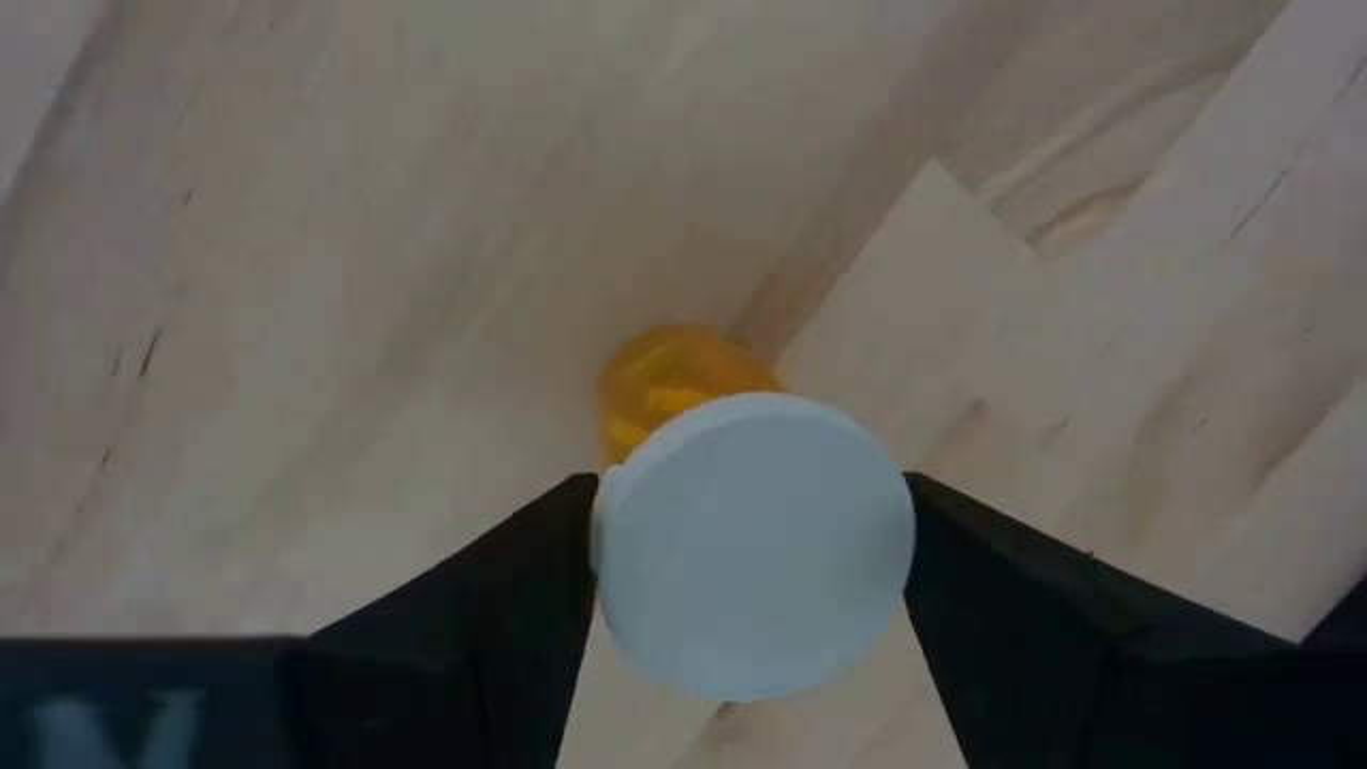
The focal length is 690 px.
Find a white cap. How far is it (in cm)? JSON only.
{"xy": [757, 520], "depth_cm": 9.1}
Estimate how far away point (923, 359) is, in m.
0.163
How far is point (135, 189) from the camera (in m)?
0.125
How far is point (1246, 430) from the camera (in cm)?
18.5
